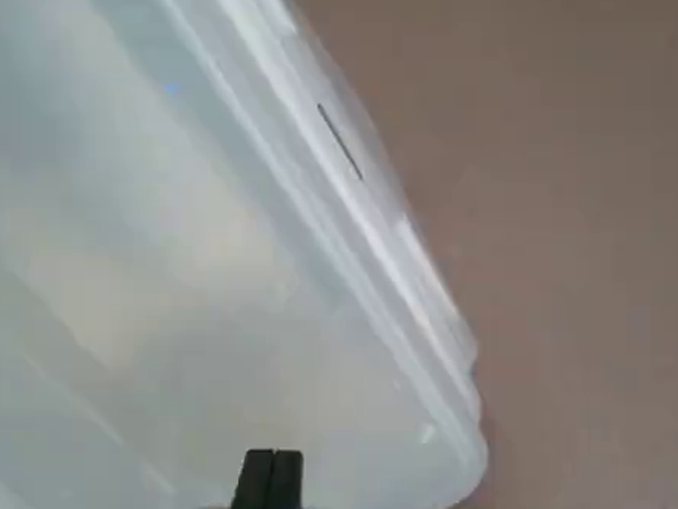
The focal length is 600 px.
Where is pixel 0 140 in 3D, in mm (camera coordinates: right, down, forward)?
(-138, -47, 238)

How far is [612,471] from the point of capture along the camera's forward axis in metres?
0.36

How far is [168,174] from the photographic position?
9.98 inches

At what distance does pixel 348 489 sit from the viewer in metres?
0.31

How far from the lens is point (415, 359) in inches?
7.15

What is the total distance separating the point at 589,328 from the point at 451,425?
0.17 metres

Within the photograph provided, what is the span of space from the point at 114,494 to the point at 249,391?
92mm

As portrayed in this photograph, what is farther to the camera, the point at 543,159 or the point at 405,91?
the point at 543,159

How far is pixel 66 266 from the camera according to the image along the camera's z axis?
259mm

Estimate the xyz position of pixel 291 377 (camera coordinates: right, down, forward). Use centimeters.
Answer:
(-2.4, 6.1, 29.3)

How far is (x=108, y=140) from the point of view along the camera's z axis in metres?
0.24

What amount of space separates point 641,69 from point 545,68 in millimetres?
47

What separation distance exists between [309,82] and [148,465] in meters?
0.23

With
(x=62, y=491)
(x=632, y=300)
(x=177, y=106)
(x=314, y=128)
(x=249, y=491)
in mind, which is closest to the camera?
(x=249, y=491)

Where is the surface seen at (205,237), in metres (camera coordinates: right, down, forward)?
(-0.060, -0.007, 0.265)

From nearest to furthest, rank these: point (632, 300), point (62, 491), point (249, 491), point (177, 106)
point (249, 491) → point (177, 106) → point (62, 491) → point (632, 300)

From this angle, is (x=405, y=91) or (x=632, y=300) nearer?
(x=405, y=91)

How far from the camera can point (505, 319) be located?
31.2cm

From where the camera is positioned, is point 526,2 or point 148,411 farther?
point 148,411

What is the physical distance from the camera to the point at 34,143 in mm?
241

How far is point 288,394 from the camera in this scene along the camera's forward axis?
295mm

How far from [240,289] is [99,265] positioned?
64 millimetres

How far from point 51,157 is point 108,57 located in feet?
0.16
